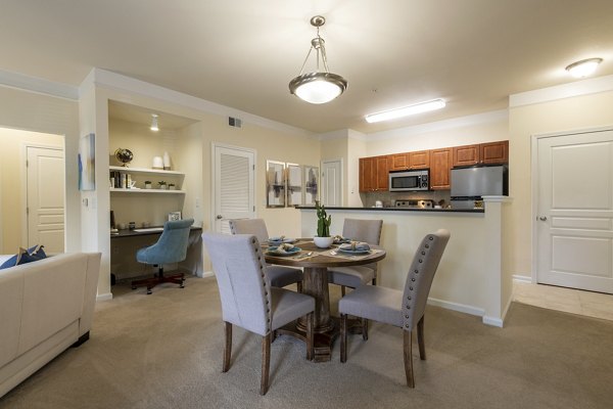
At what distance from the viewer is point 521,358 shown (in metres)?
2.07

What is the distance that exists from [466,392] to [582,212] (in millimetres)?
3333

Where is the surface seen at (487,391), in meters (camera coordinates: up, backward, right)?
(-1.12, -1.71, 1.09)

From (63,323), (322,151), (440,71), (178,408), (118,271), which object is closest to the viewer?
(178,408)

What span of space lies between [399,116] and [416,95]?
51 centimetres

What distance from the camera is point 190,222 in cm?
375

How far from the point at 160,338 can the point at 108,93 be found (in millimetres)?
2832

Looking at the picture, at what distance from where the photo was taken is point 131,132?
173 inches

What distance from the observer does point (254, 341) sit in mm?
2359

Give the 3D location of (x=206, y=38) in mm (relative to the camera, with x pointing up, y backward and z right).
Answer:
(1530, -2627, -918)

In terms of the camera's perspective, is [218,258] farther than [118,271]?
No

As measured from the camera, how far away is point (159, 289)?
3.73 metres

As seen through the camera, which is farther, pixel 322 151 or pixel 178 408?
pixel 322 151

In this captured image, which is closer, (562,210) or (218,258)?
(218,258)

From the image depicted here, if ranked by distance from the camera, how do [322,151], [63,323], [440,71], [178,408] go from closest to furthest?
[178,408], [63,323], [440,71], [322,151]

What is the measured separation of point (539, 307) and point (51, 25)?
5.42 m

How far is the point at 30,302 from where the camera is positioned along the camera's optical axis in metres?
1.72

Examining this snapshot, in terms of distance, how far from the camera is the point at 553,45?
2.77m

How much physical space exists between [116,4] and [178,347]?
2.69 meters

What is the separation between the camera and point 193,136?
4.42 m

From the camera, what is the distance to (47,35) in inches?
102

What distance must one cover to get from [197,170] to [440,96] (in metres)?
3.75

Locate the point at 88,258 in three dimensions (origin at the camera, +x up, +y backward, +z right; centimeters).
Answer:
(-42, -225, -172)
